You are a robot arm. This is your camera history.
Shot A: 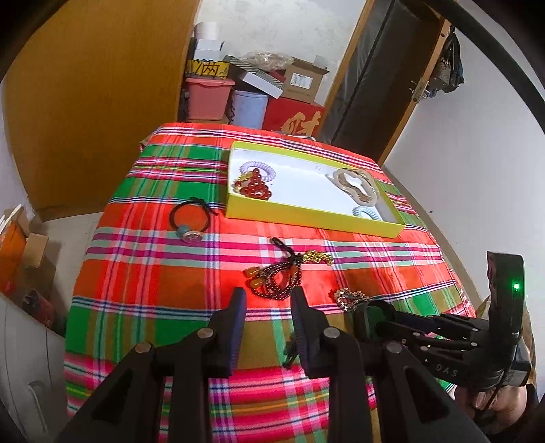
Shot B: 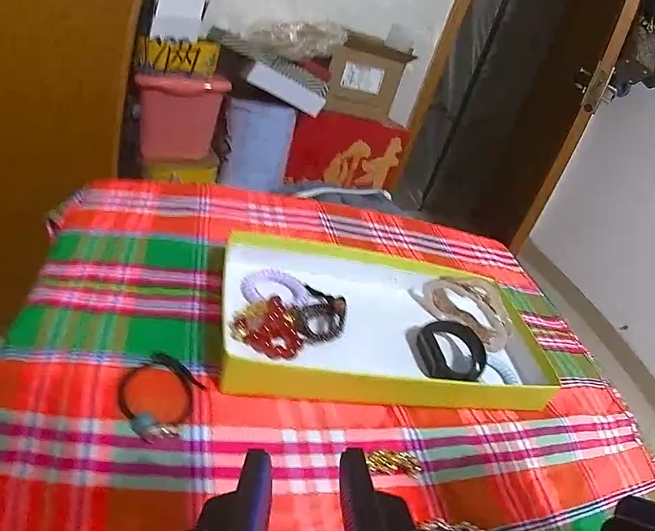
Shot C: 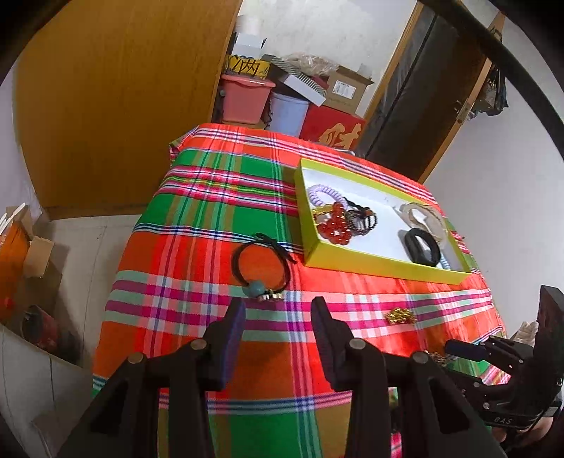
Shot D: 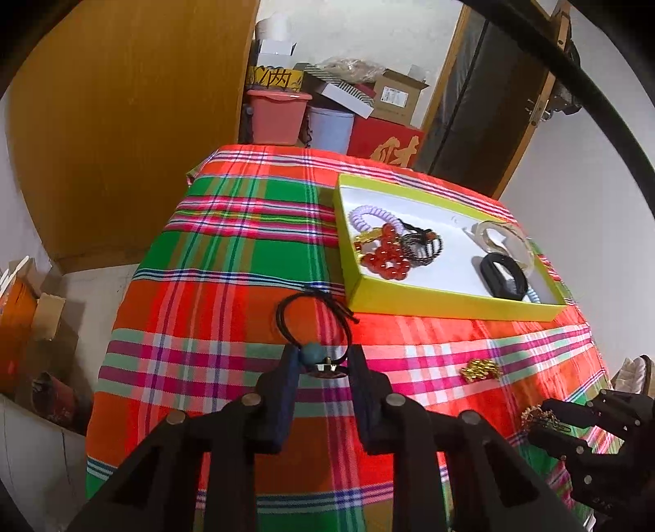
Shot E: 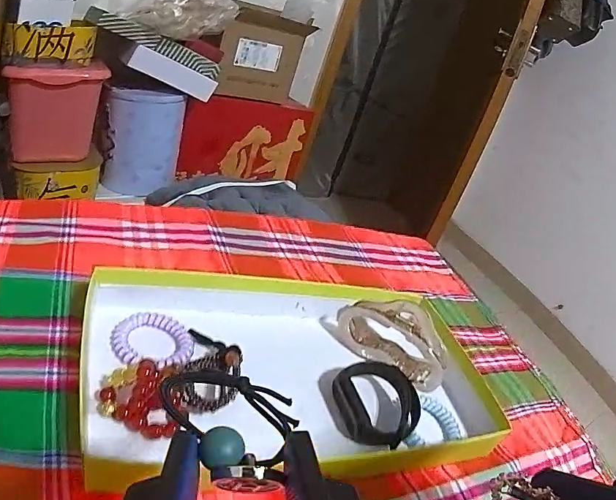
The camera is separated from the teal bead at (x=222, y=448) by 114 mm.
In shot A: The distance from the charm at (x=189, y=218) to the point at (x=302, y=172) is 219 mm.
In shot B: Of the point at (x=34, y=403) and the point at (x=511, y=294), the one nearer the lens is the point at (x=34, y=403).
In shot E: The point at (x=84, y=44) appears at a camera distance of 771 mm.
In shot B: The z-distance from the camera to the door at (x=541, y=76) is 1830 mm.
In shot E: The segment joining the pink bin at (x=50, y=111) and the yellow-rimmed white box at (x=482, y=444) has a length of 897 mm.
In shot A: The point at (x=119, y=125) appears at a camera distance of 499 mm.
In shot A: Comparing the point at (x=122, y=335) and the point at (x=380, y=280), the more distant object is the point at (x=380, y=280).
